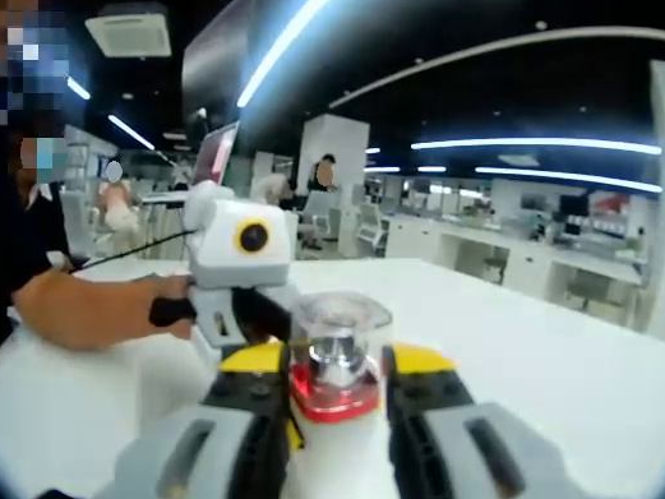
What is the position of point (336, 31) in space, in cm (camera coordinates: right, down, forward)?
(2.6, -235.8, 219.1)

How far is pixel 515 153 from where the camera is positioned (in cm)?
414.4

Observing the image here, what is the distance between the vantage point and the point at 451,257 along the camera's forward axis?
271.7cm

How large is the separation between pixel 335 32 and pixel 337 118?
260.5 centimetres

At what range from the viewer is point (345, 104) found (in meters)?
4.43

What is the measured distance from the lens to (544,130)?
3052 millimetres

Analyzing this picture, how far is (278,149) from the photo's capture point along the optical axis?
210.44 inches

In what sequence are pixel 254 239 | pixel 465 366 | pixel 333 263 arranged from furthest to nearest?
1. pixel 333 263
2. pixel 465 366
3. pixel 254 239

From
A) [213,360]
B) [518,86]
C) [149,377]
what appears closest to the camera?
[213,360]

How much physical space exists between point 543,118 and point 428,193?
2837 mm

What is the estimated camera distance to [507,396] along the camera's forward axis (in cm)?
25.5

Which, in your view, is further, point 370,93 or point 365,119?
point 365,119

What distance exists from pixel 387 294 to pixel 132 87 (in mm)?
5059

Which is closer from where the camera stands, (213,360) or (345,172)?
(213,360)

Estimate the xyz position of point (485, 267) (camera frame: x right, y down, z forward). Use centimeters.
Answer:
(191.0, 25.3, 295.8)

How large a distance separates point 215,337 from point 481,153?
5.83m

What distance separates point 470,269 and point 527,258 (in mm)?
1173

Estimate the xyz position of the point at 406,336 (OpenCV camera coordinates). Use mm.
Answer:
(126, 151, 431)

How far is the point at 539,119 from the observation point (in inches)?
110.70

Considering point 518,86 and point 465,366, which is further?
point 518,86

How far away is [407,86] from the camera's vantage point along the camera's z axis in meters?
3.30

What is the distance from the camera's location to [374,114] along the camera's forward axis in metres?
4.68

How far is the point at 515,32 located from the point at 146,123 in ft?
21.96
